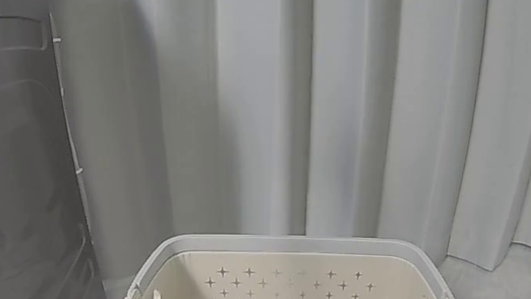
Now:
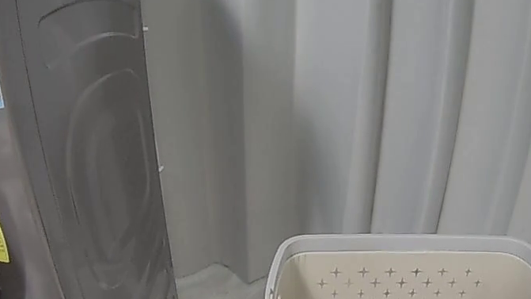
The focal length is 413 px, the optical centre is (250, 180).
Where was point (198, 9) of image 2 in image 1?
[120, 15]
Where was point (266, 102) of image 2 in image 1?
[185, 105]
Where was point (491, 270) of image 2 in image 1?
[384, 275]
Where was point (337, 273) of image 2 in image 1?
[224, 272]
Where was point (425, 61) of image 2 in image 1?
[344, 62]
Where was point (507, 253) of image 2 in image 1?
[398, 257]
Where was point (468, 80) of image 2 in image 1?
[397, 80]
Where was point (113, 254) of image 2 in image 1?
[8, 249]
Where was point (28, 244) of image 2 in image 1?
out of view
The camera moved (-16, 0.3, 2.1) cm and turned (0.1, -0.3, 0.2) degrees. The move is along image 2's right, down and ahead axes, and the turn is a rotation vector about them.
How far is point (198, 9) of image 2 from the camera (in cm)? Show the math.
In image 1: (120, 15)
Lens distortion: too large to triangulate
Depth ≈ 78.2 cm
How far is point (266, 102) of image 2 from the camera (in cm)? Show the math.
In image 1: (185, 105)
Lens distortion: small
Without the rotation = (185, 105) rotated by (-0.1, 0.3, -0.2) degrees = (187, 106)
Disparity in x = 187 − 266 = -79 px
Pixels from centre = 187 − 250 = -63 px
Depth = (focal length × move right − pixels from centre × move ahead) ÷ disparity = (413 × (-16) − (-63) × 2.1) ÷ (-79) = (-6608 − (-132.3)) ÷ (-79) = -6475.7 ÷ (-79) = 82.0 cm
